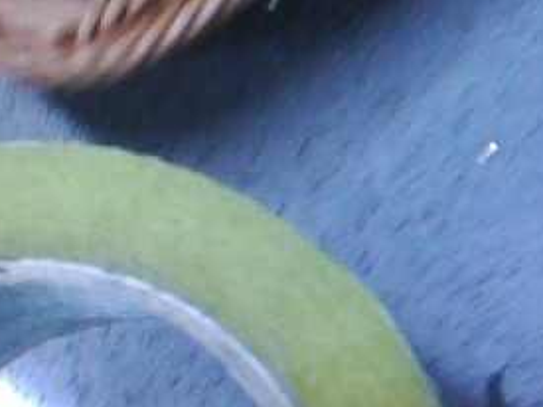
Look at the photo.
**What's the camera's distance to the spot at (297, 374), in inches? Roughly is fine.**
4

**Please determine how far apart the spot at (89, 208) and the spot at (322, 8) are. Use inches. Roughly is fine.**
7

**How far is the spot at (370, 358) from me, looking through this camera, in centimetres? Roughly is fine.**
10

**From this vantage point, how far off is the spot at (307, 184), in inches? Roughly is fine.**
10

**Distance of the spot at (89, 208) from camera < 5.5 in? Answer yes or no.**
yes

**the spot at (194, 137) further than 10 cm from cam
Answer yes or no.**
yes

